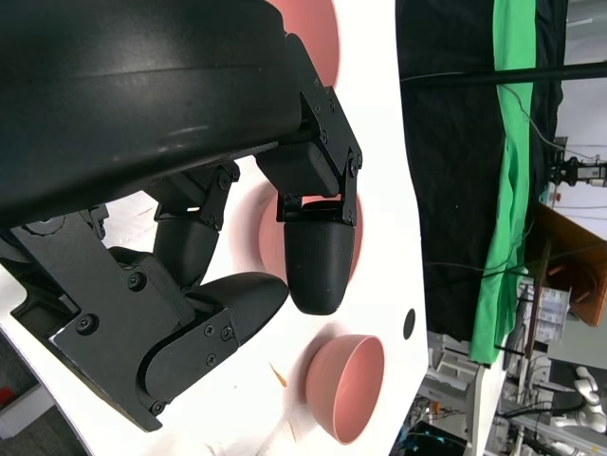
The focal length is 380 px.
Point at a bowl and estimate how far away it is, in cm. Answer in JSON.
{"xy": [348, 403], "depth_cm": 48.2}
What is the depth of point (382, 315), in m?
0.592
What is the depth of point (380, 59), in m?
0.476
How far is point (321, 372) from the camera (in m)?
0.407
